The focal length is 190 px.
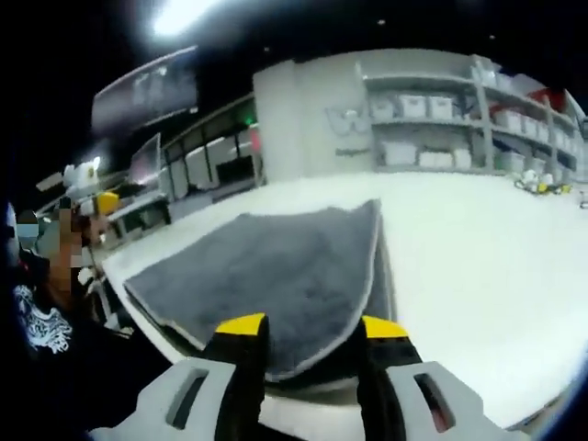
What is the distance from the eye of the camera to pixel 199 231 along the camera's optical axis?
0.461 meters

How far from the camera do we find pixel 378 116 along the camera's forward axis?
1.905 m

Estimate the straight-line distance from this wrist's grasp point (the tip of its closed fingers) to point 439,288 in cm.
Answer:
11.4

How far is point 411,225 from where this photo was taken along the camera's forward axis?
288 mm

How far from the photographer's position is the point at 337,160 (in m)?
2.725

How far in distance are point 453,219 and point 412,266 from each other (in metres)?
0.188

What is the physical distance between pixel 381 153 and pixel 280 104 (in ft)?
5.400

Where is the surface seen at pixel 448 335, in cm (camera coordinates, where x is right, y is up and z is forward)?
(10.2, -7.6, 9.6)

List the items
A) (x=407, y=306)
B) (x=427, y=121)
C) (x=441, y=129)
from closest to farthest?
1. (x=407, y=306)
2. (x=427, y=121)
3. (x=441, y=129)

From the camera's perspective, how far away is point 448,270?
0.162 metres

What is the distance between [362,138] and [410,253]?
8.897 feet

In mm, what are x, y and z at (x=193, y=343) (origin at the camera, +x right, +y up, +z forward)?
(-93, -94, 120)

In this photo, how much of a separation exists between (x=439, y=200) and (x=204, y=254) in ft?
1.705

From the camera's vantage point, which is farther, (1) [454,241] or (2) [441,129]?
(2) [441,129]

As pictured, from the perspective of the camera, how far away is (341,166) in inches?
107.87

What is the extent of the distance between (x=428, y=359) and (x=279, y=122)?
3.063 metres

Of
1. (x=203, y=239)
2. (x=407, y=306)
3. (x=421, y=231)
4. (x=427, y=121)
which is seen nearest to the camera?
(x=407, y=306)

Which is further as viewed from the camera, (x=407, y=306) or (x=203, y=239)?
(x=203, y=239)

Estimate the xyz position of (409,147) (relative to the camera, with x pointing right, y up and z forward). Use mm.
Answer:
(1249, 991, 1983)

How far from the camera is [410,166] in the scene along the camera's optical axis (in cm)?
201.5

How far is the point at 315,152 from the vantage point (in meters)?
2.782

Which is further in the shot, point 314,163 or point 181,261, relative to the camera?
point 314,163

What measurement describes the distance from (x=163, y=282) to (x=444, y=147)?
3.052 m

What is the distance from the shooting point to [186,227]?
546mm

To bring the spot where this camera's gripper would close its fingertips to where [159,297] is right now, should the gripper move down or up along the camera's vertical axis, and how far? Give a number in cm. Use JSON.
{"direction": "down", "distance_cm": 2.9}

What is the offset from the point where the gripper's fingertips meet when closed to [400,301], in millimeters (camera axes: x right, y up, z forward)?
(69, -7, 17)

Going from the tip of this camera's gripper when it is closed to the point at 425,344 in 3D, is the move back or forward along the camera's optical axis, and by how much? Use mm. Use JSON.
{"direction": "back", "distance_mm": 30}
